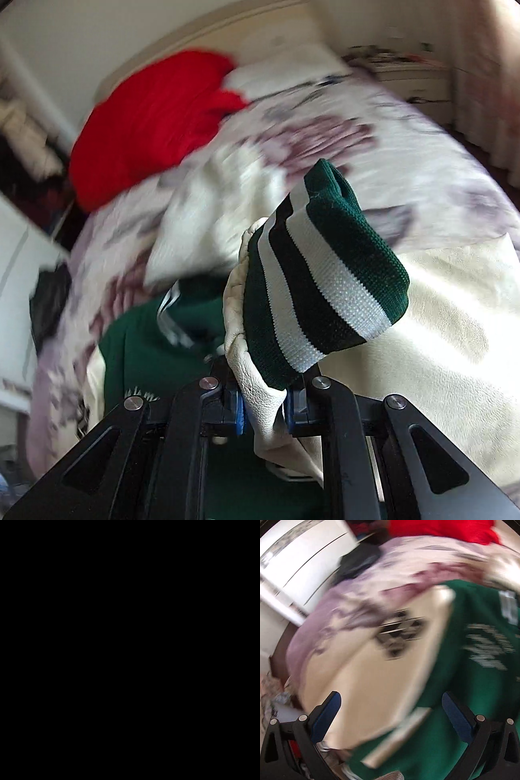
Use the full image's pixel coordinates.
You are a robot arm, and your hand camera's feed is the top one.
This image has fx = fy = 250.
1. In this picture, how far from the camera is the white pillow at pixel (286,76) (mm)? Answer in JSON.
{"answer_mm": 880}
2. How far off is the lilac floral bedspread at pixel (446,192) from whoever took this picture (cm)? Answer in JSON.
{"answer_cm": 36.3}
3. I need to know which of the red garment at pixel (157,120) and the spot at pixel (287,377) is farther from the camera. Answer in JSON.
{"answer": "red garment at pixel (157,120)"}
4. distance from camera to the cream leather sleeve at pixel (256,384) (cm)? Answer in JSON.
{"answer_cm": 7.2}
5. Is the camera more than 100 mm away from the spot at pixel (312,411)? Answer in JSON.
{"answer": false}
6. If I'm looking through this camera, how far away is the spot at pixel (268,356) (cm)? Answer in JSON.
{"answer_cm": 7.1}
